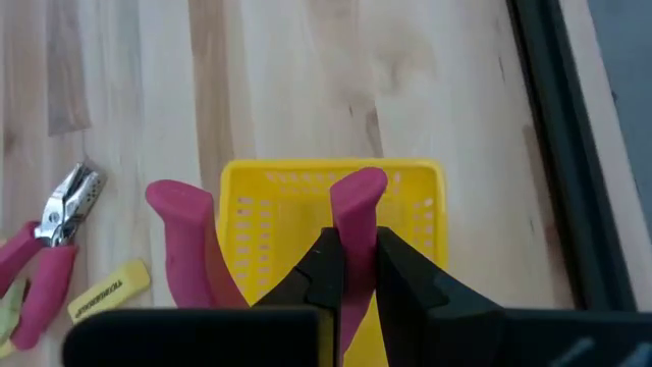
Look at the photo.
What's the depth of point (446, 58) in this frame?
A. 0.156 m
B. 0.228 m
B. 0.228 m
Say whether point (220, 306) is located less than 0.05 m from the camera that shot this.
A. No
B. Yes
A. No
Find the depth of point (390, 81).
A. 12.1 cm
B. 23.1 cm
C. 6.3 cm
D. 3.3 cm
B. 23.1 cm
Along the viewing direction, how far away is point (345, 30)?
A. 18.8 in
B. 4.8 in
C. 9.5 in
C. 9.5 in
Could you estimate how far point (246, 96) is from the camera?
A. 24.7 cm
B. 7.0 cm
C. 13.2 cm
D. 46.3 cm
A. 24.7 cm
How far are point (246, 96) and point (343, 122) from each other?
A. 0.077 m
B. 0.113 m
A. 0.077 m
